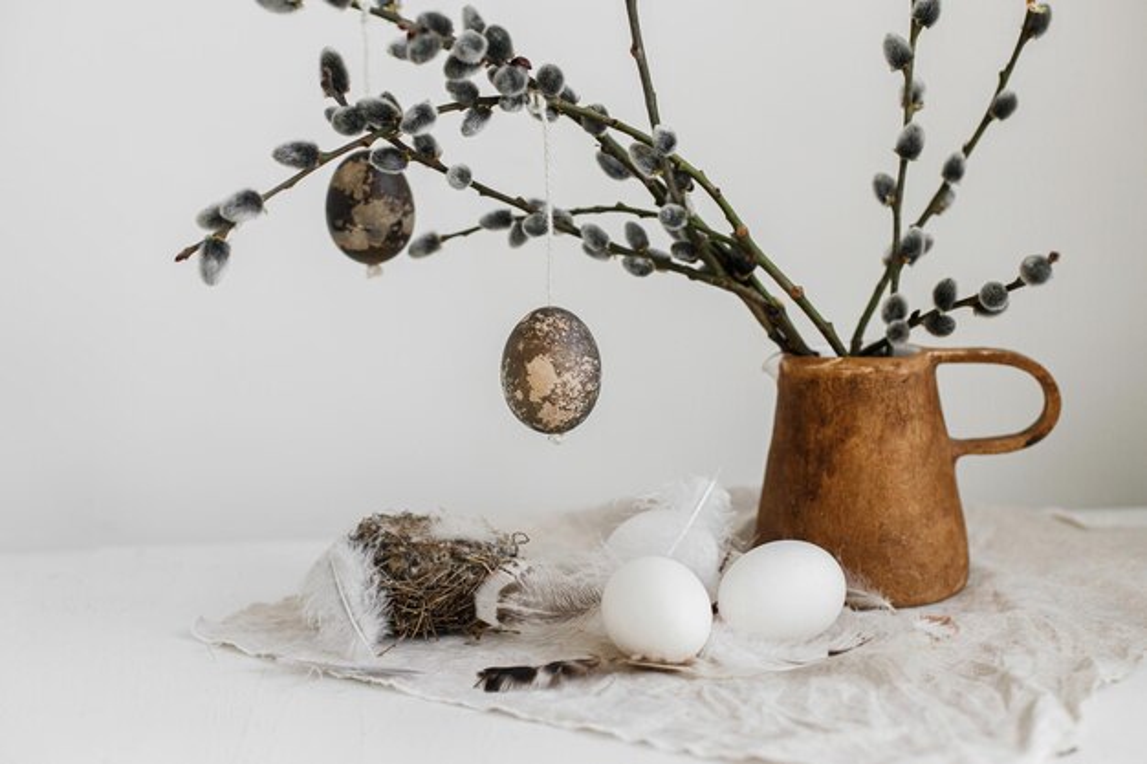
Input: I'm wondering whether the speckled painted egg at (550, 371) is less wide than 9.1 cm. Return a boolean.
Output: true
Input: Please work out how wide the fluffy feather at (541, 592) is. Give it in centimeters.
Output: 2.7 cm
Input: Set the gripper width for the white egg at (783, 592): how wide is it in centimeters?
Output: 4.4 cm
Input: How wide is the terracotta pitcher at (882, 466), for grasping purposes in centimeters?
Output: 11.4 cm
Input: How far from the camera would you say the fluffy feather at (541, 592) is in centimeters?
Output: 86.5 cm
